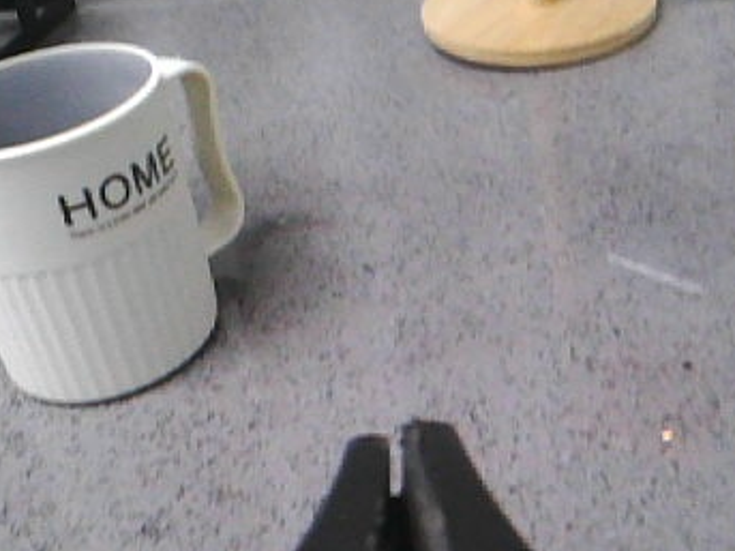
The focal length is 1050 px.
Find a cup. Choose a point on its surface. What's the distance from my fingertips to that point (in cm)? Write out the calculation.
Where the fingertips would meet: pixel (410, 509), depth ≈ 11.7 cm
Cup: pixel (50, 159), depth ≈ 30.7 cm
Ahead = object depth − fingertip depth = 30.7 − 11.7 = 19.0 cm
Right of the fingertips ≈ -10.0 cm
Down from the fingertips ≈ -4.9 cm
Distance = √(ahead² + right² + down²) = √(19.0² + (-10.0)² + (-4.9)²) = 22.0 cm
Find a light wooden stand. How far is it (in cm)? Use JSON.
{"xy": [534, 9], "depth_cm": 56.6}
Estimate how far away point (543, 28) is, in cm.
54.3
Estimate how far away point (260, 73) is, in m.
0.579
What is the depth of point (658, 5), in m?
0.583
